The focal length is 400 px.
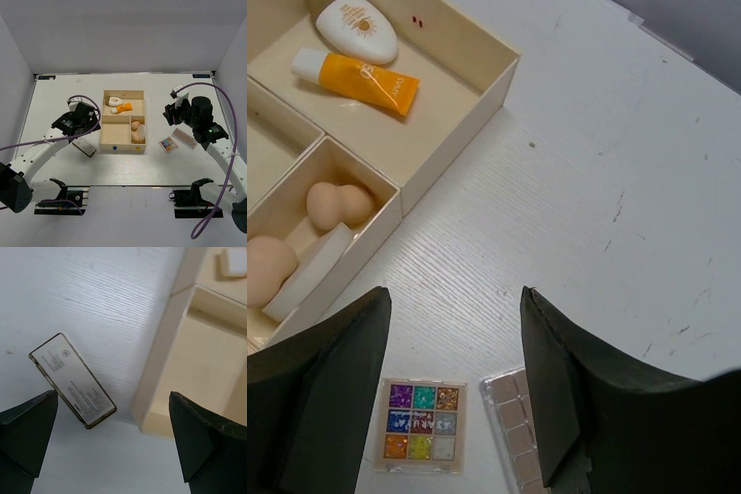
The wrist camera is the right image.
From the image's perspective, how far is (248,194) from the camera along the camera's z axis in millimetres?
347

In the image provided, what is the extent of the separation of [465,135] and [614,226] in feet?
0.563

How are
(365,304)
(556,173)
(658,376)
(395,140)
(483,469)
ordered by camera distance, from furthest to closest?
1. (556,173)
2. (395,140)
3. (483,469)
4. (365,304)
5. (658,376)

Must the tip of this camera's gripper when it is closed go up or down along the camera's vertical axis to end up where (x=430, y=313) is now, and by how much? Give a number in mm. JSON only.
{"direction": "down", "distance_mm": 40}

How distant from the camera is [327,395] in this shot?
8.4 centimetres

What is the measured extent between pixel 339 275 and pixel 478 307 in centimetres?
12.4

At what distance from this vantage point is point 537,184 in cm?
40.7

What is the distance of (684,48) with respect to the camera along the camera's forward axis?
0.519m

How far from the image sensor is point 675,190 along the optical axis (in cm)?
43.4

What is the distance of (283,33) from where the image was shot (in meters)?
0.397

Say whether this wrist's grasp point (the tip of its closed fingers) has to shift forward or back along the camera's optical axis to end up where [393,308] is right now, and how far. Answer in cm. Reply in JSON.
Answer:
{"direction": "forward", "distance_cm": 19.9}

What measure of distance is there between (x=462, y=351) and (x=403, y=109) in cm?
23.3

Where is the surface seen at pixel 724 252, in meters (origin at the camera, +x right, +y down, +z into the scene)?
(0.236, 0.006, 0.424)

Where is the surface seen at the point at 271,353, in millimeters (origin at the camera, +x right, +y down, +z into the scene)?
(-47, 23, 83)

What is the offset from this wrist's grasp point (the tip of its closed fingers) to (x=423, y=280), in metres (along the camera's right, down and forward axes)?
(-0.049, 0.011, 0.211)

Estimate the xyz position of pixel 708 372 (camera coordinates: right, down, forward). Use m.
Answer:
(0.201, 0.117, 0.385)

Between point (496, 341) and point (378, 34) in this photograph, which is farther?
point (378, 34)

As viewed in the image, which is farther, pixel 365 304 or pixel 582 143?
pixel 582 143

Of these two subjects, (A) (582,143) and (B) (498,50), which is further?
(A) (582,143)

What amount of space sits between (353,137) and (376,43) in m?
0.099

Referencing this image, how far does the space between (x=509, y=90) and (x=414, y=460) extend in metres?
0.366

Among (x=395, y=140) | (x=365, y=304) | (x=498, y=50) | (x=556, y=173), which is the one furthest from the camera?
(x=556, y=173)

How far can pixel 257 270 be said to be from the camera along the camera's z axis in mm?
278

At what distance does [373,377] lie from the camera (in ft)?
0.401

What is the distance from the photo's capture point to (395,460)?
0.310m

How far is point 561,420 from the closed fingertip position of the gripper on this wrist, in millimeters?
71

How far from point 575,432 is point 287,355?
0.060 meters
